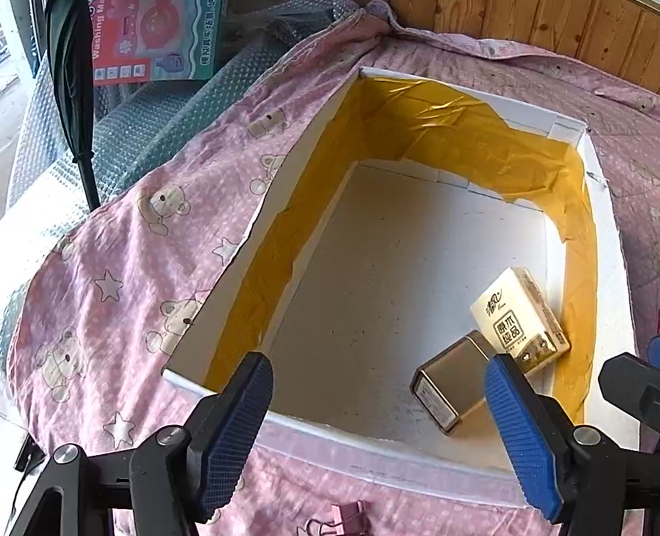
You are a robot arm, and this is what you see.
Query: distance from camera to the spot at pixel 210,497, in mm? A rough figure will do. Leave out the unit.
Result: 69
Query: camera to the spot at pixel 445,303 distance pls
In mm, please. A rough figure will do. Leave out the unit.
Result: 313
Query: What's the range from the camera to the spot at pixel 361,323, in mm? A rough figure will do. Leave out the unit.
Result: 307
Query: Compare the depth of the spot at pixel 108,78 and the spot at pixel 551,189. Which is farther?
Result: spot at pixel 108,78
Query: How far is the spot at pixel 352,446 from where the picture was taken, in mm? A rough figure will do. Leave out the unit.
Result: 140
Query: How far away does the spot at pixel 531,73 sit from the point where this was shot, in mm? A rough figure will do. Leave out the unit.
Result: 549
